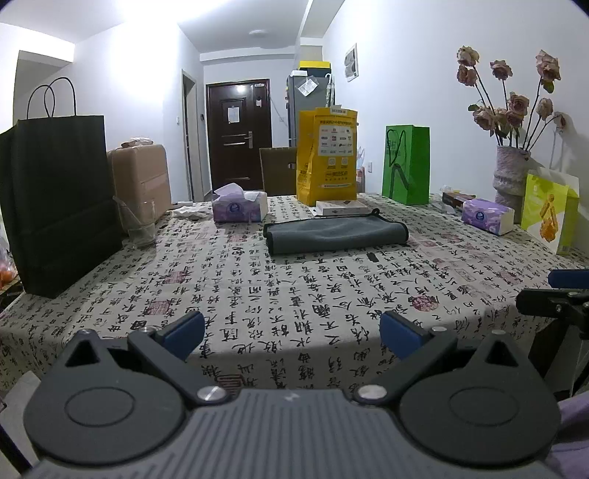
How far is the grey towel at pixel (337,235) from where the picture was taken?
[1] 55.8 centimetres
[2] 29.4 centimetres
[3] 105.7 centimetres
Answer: 1
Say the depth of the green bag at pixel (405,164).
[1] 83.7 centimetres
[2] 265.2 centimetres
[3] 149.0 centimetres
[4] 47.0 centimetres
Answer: 1
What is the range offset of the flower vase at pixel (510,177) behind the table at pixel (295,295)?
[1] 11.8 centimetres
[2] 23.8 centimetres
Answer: 2
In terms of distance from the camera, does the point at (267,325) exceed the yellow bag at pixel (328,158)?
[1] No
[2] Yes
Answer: 1
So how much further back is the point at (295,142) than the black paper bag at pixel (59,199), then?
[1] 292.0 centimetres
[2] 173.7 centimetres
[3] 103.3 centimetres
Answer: 1
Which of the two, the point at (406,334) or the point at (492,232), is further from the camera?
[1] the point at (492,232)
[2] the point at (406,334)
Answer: 1
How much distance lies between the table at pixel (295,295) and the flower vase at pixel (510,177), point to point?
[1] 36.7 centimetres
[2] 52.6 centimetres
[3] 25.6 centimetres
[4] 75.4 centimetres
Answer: 4
